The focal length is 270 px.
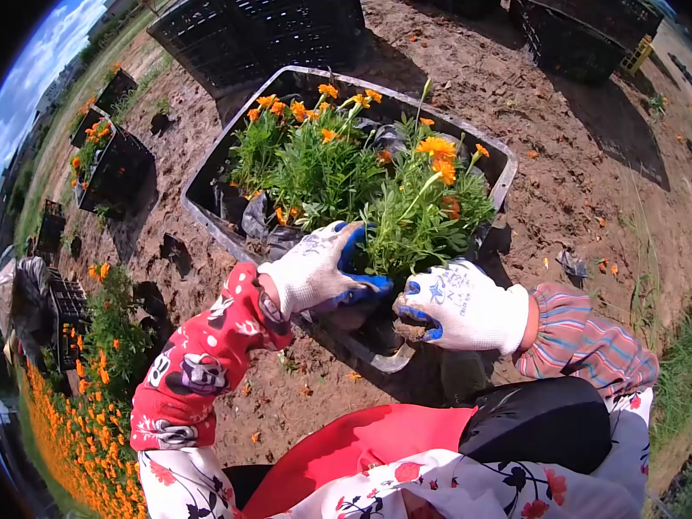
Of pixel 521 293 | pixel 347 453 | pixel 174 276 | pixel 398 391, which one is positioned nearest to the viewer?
pixel 521 293

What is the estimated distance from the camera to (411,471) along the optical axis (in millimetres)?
201

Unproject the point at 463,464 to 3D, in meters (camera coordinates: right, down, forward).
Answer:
(0.103, 0.183, 0.166)

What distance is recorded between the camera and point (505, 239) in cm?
52.6

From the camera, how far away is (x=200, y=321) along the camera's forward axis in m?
0.22

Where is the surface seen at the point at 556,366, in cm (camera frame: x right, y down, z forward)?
(18.1, 9.1, 16.2)

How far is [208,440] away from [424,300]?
269 mm

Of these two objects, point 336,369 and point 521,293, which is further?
point 336,369

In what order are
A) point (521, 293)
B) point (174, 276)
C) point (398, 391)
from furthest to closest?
1. point (174, 276)
2. point (398, 391)
3. point (521, 293)

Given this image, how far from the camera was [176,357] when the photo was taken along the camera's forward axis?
0.19 meters

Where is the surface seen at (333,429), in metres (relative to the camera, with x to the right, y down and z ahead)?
(-0.022, 0.244, 0.327)

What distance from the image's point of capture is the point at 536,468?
0.10 metres

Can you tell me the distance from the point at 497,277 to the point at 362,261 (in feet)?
1.32

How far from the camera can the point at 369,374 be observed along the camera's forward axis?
21.46 inches

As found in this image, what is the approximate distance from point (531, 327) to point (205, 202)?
21.35 inches

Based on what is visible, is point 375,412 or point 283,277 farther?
point 375,412

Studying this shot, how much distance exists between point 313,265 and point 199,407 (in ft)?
0.60

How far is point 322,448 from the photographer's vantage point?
0.32m

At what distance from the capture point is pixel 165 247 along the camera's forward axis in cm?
67.3

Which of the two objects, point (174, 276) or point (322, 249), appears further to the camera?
point (174, 276)

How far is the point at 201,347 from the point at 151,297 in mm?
703

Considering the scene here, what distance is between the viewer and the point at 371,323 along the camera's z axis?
32.2cm

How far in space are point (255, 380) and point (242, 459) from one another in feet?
0.93
